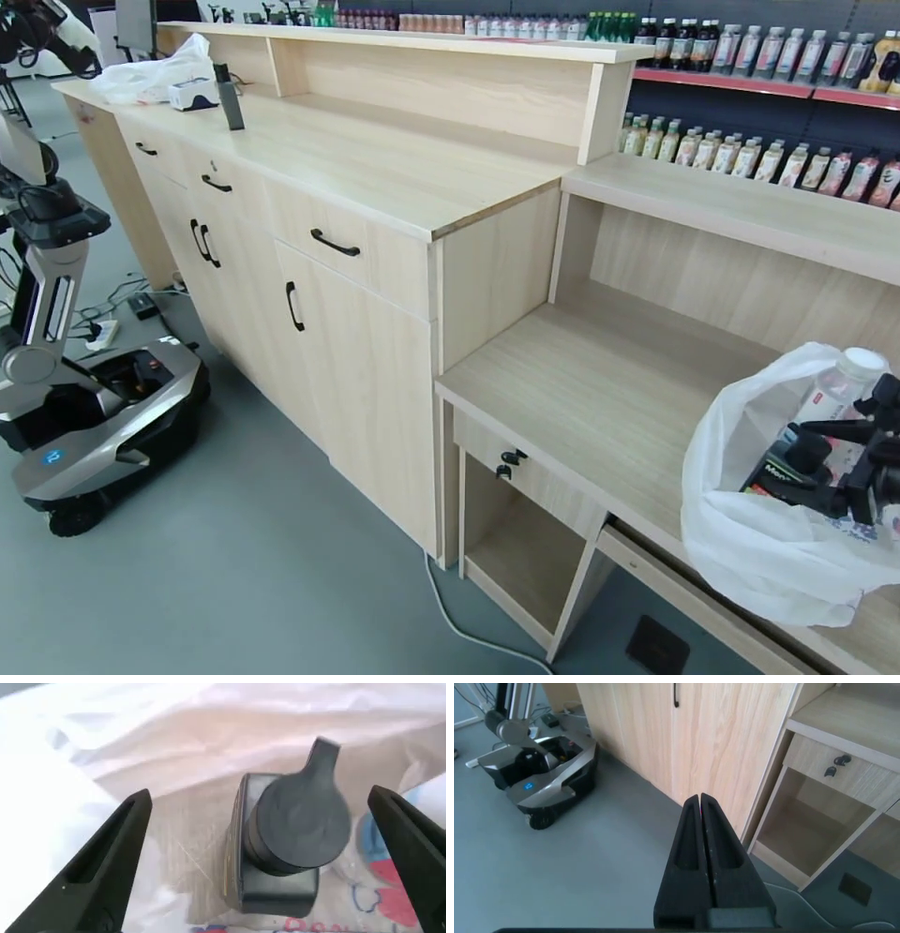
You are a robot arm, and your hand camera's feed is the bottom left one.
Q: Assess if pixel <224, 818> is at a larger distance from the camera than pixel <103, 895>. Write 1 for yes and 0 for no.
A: 1
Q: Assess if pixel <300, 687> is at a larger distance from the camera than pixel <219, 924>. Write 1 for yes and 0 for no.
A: 0
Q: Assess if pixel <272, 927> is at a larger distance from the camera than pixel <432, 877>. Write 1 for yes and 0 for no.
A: 1
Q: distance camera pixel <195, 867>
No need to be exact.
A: approx. 0.21 m
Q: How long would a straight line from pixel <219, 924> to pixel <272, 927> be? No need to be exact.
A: approx. 0.04 m
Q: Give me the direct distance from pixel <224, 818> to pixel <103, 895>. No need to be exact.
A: approx. 0.15 m
